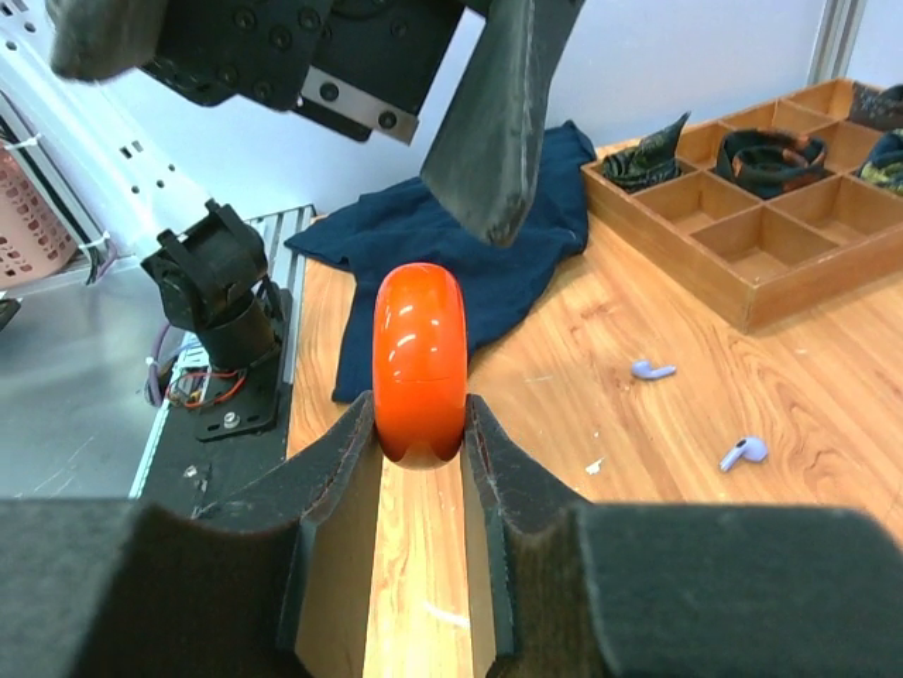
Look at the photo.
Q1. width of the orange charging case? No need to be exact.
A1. To fit around the orange charging case, the fingers should spread 20 millimeters.

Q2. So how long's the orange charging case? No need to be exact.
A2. Physically, the orange charging case is about 45 millimeters in length.

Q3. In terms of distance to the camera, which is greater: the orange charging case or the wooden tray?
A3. In this photo, of the orange charging case and the wooden tray, the more distant one is the wooden tray.

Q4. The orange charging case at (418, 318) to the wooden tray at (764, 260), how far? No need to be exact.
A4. Measured in 3D, the distance from the orange charging case at (418, 318) to the wooden tray at (764, 260) is 486 millimeters.

